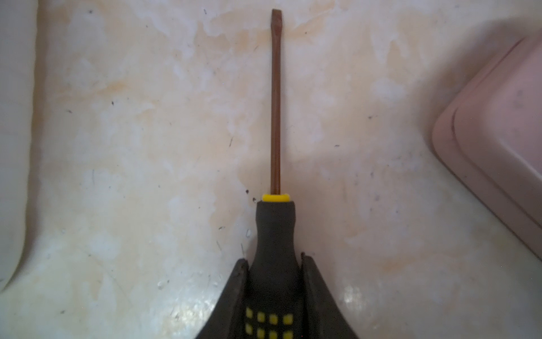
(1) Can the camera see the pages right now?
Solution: No.
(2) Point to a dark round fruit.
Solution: I can't answer that: there isn't a dark round fruit in the photo.
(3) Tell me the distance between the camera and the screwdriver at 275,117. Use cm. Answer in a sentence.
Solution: The photo places the screwdriver at 275,117 at a depth of 10.1 centimeters.
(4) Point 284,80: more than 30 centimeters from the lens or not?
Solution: No.
